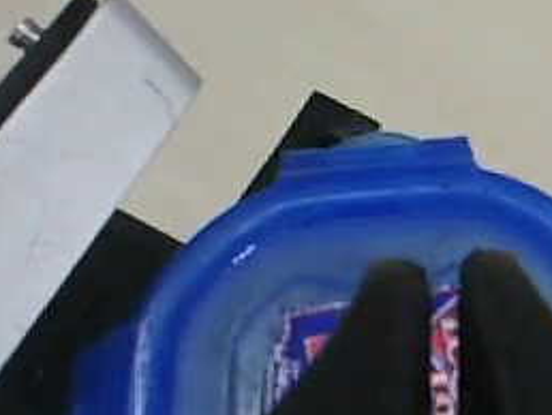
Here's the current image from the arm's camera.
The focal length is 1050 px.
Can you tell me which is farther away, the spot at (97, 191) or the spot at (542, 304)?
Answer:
The spot at (97, 191).
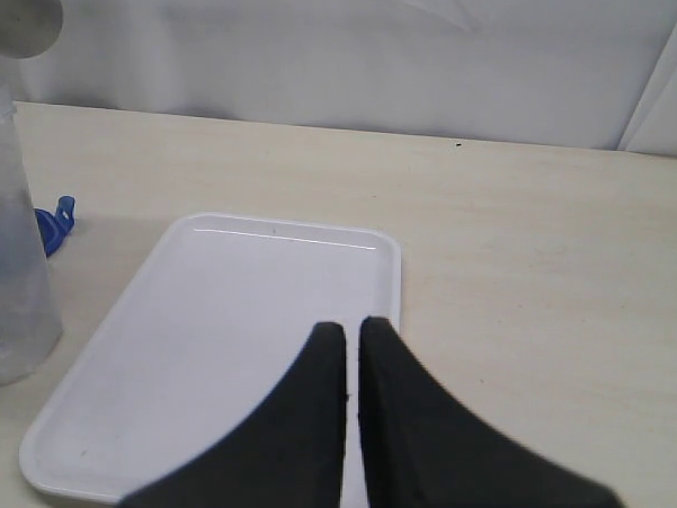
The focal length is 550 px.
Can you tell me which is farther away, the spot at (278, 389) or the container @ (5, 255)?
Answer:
The container @ (5, 255).
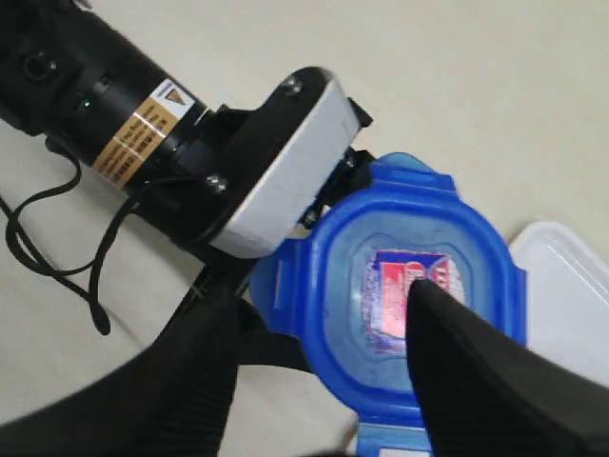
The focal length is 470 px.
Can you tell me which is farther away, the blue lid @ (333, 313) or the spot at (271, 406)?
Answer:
The spot at (271, 406).
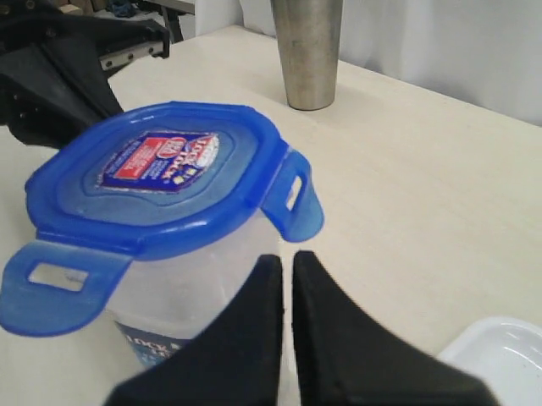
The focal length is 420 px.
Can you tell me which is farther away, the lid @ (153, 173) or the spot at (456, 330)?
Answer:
The spot at (456, 330).
